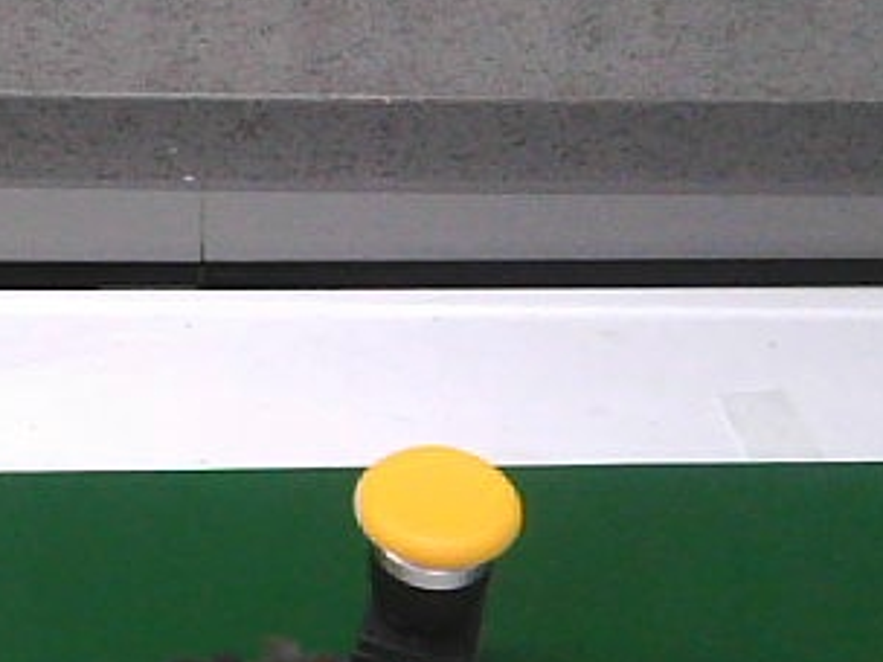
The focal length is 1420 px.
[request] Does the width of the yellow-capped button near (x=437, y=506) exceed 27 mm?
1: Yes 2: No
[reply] 1
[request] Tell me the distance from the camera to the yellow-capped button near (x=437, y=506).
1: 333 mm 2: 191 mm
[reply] 1
